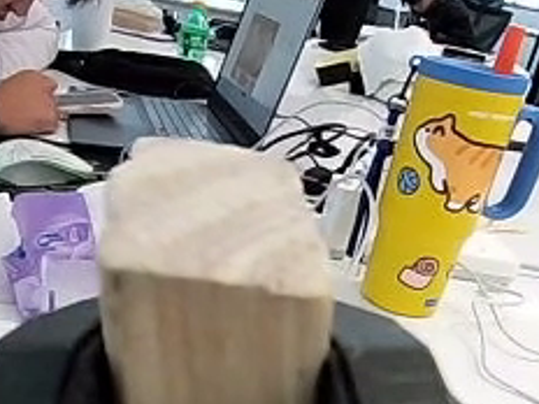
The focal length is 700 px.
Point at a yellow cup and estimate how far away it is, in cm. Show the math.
Location: (463, 112)
Edges: (426, 315), (493, 71)
Apparent size = sqrt((493 - 426)^2 + (315 - 71)^2) = 253 px
Physical size: about 21.1 cm
Distance from the camera = focal length * physical size / apparent size = 700 * 21.1 / 253 = 58.4 cm
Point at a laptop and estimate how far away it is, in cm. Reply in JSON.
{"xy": [277, 19], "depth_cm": 100.7}
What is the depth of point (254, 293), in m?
0.071
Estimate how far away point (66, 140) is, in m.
0.932
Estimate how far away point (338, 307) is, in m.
0.084
